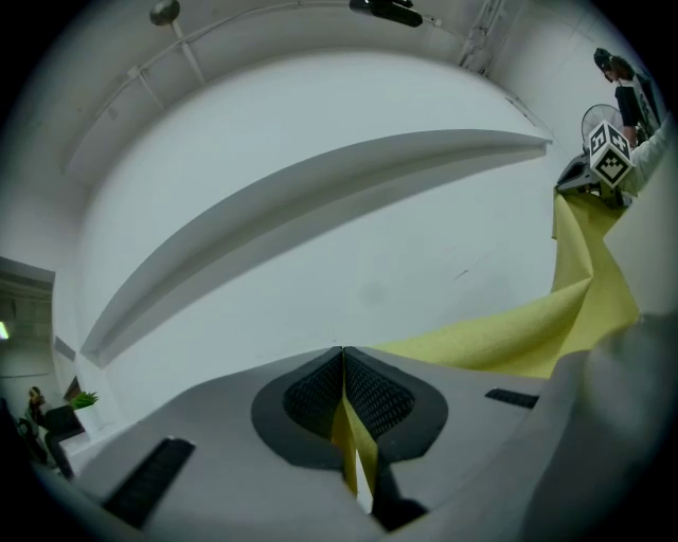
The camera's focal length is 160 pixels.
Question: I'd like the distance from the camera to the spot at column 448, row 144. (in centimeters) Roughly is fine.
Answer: 52 centimeters

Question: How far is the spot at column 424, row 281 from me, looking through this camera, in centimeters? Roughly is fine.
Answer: 48 centimeters

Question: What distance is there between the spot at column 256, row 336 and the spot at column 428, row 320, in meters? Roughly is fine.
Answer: 0.54 meters

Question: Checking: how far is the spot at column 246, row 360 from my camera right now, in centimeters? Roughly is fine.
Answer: 42 centimeters

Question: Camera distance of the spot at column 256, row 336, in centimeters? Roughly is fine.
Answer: 44 centimeters

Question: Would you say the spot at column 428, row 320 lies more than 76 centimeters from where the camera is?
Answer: nope

